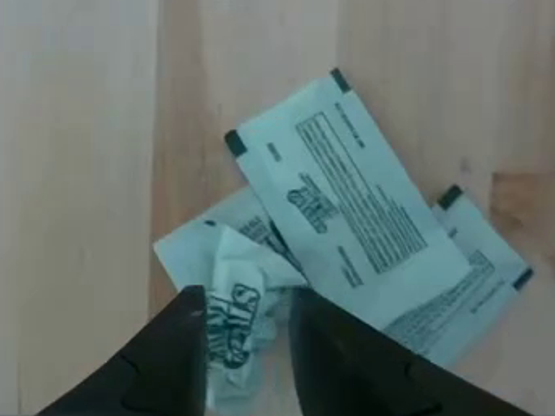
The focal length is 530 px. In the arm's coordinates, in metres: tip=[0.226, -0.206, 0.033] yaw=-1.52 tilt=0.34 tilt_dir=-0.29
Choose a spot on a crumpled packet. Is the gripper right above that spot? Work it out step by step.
Crumpled packet: pixel (237, 311)
Spot straight below the gripper: (238, 297)
Offset right in the picture ≈ 0.000 m
Offset up in the picture ≈ -0.003 m
Picture right, in the arm's axes = (cos(yaw), sin(yaw)) = (cos(-1.52), sin(-1.52)) = (0.051, -0.999)
Picture up, in the arm's axes = (-sin(yaw), cos(yaw)) = (0.999, 0.051)
Move = offset right × picture right + offset up × picture up = 0.000 × (0.051, -0.999) + (-0.003) × (0.999, 0.051) = (-0.003, 0.000) m
Target = tip + move = (0.226, -0.206) + (-0.003, 0.000) = (0.223, -0.206) m
Distance to move = √((-0.003)² + 0.000²) = 0.003 m
Lined up (within 0.02 m)? 0.003 < 0.02, so yes
